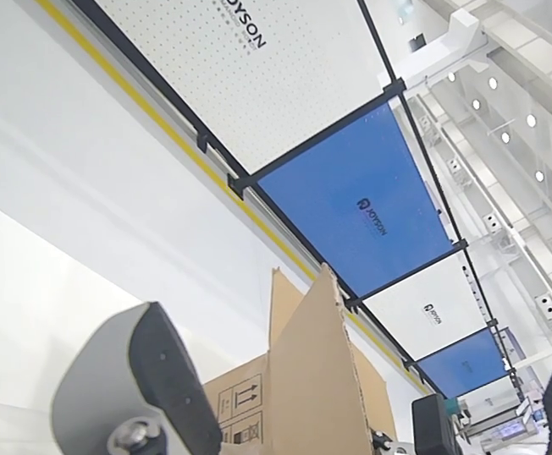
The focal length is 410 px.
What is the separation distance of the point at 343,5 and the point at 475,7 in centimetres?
850.2

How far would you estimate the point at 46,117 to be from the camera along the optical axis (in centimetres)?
158.2

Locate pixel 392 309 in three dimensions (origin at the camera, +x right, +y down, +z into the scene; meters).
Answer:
(1.040, 0.719, 3.520)

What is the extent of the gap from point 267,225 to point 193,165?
0.631 meters

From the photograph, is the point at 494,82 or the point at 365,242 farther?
the point at 494,82

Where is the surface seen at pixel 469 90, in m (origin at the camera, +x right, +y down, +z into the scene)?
(4.552, -3.323, 9.663)

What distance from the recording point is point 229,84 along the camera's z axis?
2.331 metres

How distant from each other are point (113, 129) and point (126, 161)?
0.157m

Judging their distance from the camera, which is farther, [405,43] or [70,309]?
[405,43]

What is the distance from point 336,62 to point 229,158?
2.616 feet

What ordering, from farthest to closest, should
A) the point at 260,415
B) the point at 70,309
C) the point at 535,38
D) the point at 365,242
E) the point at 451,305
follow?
the point at 535,38, the point at 451,305, the point at 365,242, the point at 70,309, the point at 260,415

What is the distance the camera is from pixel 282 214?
283.5cm

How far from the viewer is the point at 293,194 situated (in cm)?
274.4

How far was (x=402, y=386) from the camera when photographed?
11.989 ft

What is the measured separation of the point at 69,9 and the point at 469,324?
376.2 centimetres

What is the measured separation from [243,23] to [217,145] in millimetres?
639

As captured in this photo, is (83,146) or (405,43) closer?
(83,146)

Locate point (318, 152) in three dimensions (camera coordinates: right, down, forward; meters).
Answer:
(0.263, -0.444, 2.567)

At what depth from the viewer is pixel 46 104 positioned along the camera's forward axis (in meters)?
1.616

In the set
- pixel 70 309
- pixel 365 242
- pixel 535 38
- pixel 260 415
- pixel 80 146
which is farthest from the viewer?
pixel 535 38

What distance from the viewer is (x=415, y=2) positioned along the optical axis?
977.6 centimetres

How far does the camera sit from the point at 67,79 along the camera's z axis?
1.810 metres

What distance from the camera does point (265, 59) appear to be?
226.0 cm
